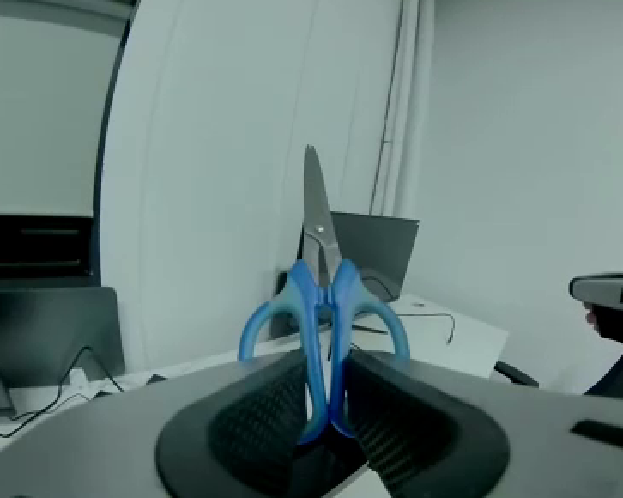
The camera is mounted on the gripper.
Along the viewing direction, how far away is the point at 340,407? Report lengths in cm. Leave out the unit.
10.6
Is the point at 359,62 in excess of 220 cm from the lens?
Nope
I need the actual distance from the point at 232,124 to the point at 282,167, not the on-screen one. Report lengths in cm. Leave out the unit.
22.0
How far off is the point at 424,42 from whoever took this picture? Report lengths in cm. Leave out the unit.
114.7
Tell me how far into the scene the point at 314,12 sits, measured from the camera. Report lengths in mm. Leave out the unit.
735
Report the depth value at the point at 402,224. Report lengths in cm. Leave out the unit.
94.3
